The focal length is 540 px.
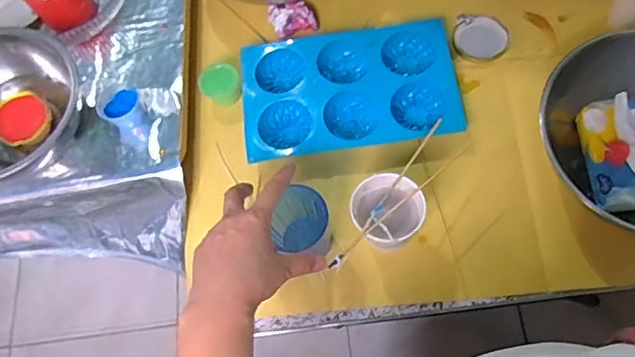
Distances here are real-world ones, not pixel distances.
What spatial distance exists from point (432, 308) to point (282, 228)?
0.190m

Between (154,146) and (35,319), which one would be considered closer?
(154,146)

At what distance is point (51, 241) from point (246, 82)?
337 millimetres

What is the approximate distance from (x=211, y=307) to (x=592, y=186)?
424 millimetres

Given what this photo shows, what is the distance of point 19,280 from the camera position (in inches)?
53.46

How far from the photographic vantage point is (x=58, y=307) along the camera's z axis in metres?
1.338

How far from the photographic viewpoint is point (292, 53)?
0.683m

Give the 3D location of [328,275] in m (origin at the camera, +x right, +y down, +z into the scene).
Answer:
(0.013, 0.109, 0.600)

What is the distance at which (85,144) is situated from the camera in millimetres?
657

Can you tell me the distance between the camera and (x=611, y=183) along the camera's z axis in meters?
0.554

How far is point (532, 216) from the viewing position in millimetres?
594

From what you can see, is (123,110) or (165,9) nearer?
(123,110)

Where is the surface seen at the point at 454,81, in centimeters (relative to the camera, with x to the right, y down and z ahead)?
(16.7, -11.8, 64.0)

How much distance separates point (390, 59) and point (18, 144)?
44.9 centimetres

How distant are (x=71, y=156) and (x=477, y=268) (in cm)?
48.7

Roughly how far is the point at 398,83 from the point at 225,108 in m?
0.221

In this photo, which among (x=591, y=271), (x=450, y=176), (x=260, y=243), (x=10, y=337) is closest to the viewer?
(x=260, y=243)

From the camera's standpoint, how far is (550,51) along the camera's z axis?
666 millimetres

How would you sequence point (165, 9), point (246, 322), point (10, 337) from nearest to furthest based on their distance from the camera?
point (246, 322), point (165, 9), point (10, 337)

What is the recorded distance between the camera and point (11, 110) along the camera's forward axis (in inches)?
25.93

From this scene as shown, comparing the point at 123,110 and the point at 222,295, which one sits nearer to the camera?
the point at 222,295

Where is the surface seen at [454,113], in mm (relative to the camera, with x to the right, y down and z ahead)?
(165, -77, 628)

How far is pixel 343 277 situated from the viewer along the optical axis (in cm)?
60.2
